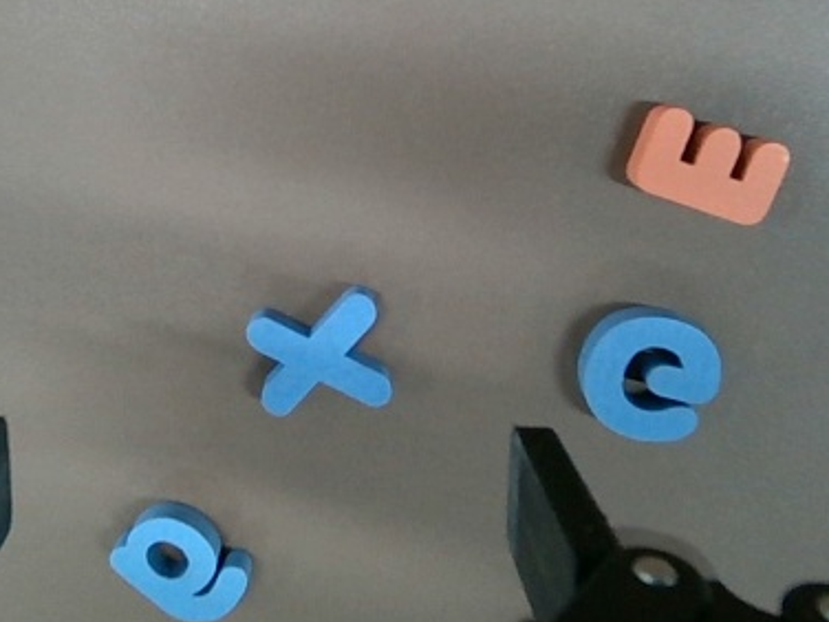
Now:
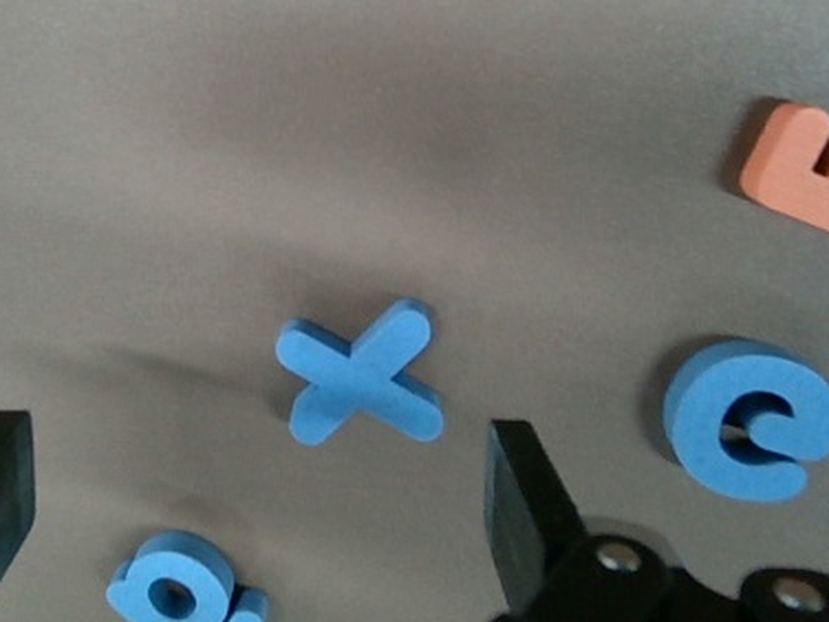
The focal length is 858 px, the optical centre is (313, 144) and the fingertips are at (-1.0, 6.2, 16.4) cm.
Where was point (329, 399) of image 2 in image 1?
[294, 375]
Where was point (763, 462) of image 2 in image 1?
[661, 407]
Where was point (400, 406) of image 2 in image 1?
[354, 378]
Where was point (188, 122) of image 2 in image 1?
[163, 145]
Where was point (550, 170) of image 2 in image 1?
[469, 170]
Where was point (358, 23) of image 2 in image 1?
[302, 55]
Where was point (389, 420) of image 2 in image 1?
[345, 390]
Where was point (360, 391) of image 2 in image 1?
[319, 366]
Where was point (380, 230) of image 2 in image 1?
[330, 228]
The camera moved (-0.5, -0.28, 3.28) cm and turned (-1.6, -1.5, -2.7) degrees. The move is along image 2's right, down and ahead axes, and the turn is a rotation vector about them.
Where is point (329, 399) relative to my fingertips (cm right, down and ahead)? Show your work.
Same point in image 1: (294, 375)
Lens distortion: small
With the camera's turn undone = (294, 375) rotated by (1.6, 1.5, 2.7) degrees = (306, 349)
Disparity in y = 349 - 399 = -50 px
Pixels from centre = 349 - 144 = 205 px
Depth = (focal length * move down - pixels from centre * move ahead) / disparity = (858 * (-0.28) - 205 * 3.28) / (-50) = (-240.24 - 672.4) / (-50) = -912.64 / (-50) = 18.3 cm
Right of the camera = (x - centre x) * depth / focal length = (329 - 313) * 18.3 / 858 = 0.3 cm
Down from the camera = (y - centre y) * depth / focal length = (399 - 144) * 18.3 / 858 = 5.4 cm
From the fingertips = (right, down, depth) - fingertips = (0.3, 5.4, 18.3) - (-1.0, 6.2, 16.4) = (1.3, -0.8, 1.9) cm
Between the fingers? no
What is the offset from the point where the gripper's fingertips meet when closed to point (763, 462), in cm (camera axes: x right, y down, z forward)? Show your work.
Same point in image 1: (661, 407)
Lens distortion: small
With the camera's turn undone = (661, 407) rotated by (1.6, 1.5, 2.7) degrees = (672, 400)
Disparity in x = 672 - 763 = -91 px
Pixels from centre = 672 - 313 = 359 px
Depth = (focal length * move right - pixels from centre * move ahead) / disparity = (858 * (-0.5) - 359 * 3.28) / (-91) = (-429 - 1177.52) / (-91) = -1606.52 / (-91) = 17.7 cm
Right of the camera = (x - centre x) * depth / focal length = (763 - 313) * 17.7 / 858 = 9.3 cm
Down from the camera = (y - centre y) * depth / focal length = (462 - 144) * 17.7 / 858 = 6.6 cm
From the fingertips = (right, down, depth) - fingertips = (9.3, 6.6, 17.7) - (-1.0, 6.2, 16.4) = (10.3, 0.4, 1.3) cm
Between the fingers? no
